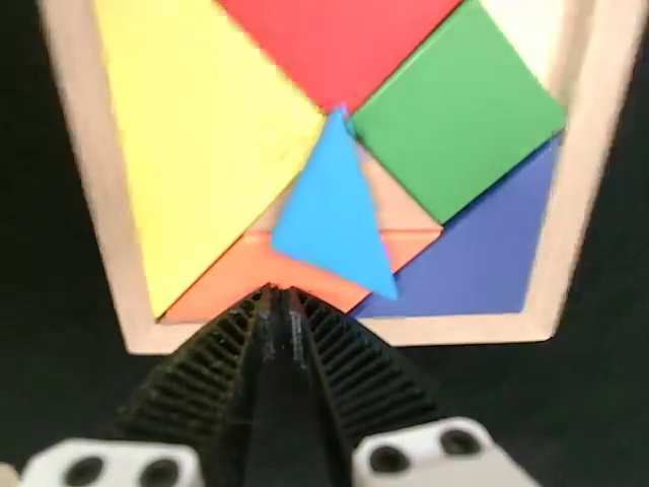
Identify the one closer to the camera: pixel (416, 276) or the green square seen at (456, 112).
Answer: the green square seen at (456, 112)
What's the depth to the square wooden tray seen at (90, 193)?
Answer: 10.9 centimetres
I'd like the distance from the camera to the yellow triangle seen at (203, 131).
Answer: 10.4 centimetres
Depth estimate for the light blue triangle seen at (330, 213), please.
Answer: 10.9 centimetres
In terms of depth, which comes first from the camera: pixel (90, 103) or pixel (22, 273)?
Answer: pixel (90, 103)
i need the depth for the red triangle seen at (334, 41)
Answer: 9.6 centimetres
